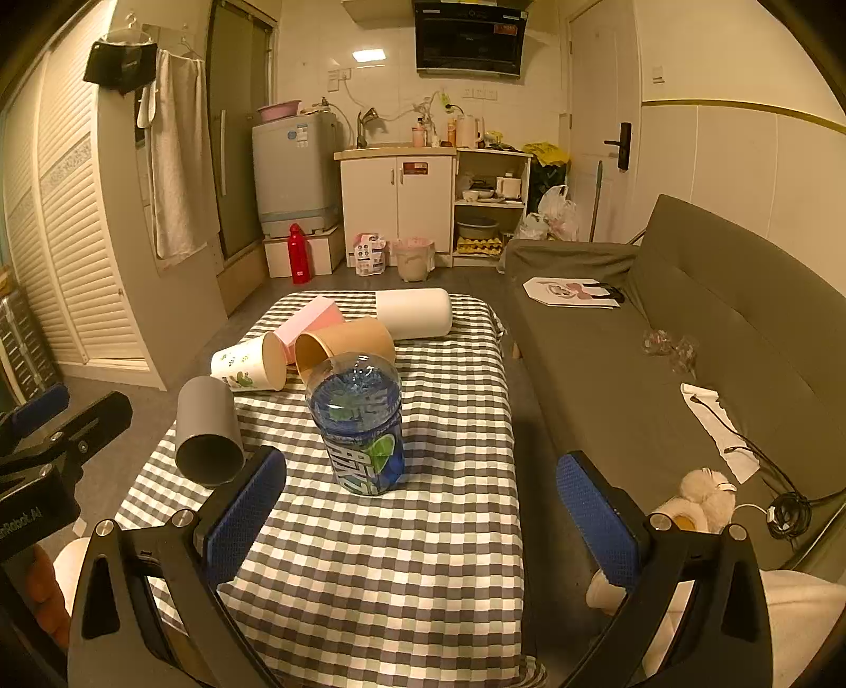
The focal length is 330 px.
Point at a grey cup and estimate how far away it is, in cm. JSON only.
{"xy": [210, 450], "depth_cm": 28.0}
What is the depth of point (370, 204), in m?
1.901
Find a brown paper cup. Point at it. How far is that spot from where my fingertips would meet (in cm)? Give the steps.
Where the fingertips would meet: at (426, 445), depth ≈ 12.9 cm
Brown paper cup: at (365, 335), depth ≈ 35.0 cm
Ahead = object depth - fingertip depth = 35.0 - 12.9 = 22.1 cm
Right of the fingertips ≈ -6.4 cm
Down from the fingertips ≈ -5.8 cm
Total distance = sqrt(ahead^2 + right^2 + down^2) = sqrt(22.1^2 + (-6.4)^2 + (-5.8)^2) = 23.7 cm
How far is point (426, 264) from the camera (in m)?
1.870
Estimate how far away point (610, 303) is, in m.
1.013
